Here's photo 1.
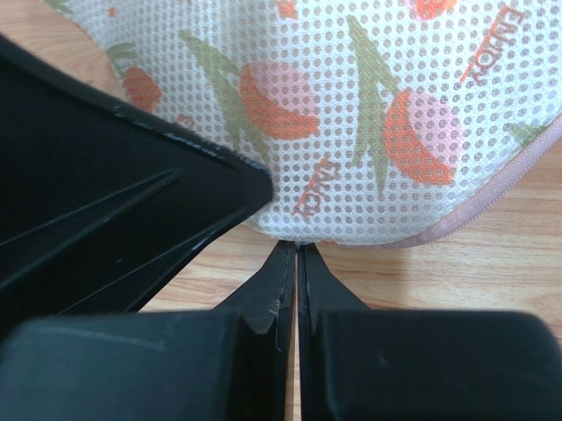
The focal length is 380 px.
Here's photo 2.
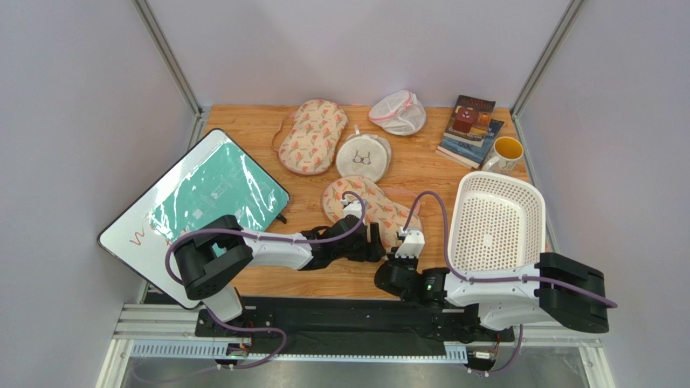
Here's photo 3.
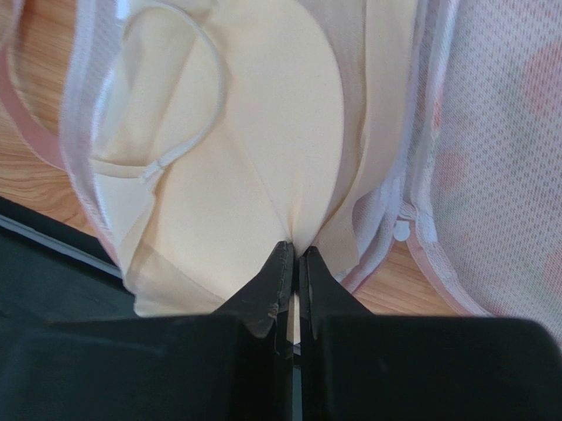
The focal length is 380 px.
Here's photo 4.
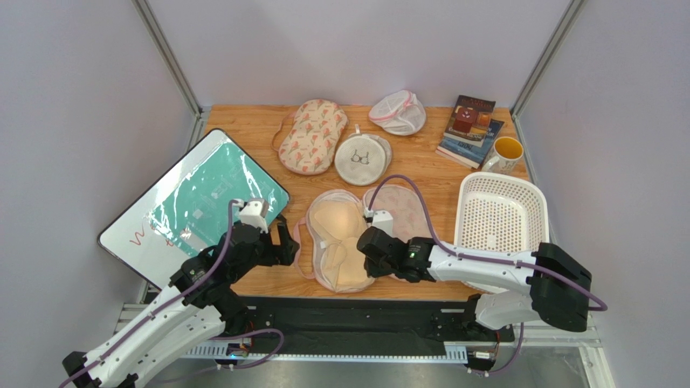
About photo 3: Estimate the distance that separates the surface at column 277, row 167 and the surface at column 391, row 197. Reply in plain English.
Close to 2.3 in.

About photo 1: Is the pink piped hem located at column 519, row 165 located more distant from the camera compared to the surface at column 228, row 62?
no

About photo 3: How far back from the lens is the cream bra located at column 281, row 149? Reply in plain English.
About 6.0 in from the camera.

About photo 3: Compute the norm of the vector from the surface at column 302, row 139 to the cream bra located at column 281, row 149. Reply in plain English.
They're about 0.4 in apart.

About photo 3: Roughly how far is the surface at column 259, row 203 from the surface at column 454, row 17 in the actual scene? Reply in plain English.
They're about 4.3 in apart.

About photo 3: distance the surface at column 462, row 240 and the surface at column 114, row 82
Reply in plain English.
Just about 7.3 in.

